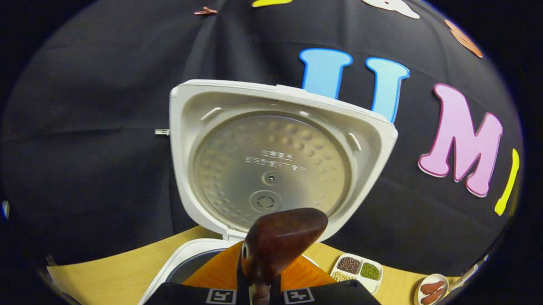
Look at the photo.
Q1. What is the distance between the camera and the glossy dark wooden spoon at pixel (x=279, y=238)?
A1. 0.068 m or so.

Q2. how far away is the glossy dark wooden spoon at pixel (x=279, y=238) from the spot at pixel (x=191, y=94)
A2. They're about 0.148 m apart.

Q3. Which object lies further away from the lens, the spot at pixel (x=191, y=94) or the spot at pixel (x=403, y=138)?
A3. The farther one is the spot at pixel (x=403, y=138).

Q4. Depth of the spot at pixel (x=396, y=97) from the viewer?
A4. Roughly 0.374 m from the viewpoint.

Q5. How far away does the spot at pixel (x=237, y=230) sit from the point where this was shot?
A5. Roughly 0.227 m from the viewpoint.

Q6. the depth at the spot at pixel (x=117, y=143)?
A6. I'd estimate 0.539 m.

Q7. What's the as-the-crow-flies distance from the spot at pixel (x=238, y=48) to the spot at pixel (x=396, y=97)?
A7. Roughly 0.596 m.

Q8. the depth at the spot at pixel (x=238, y=48)?
A8. 0.588 m.

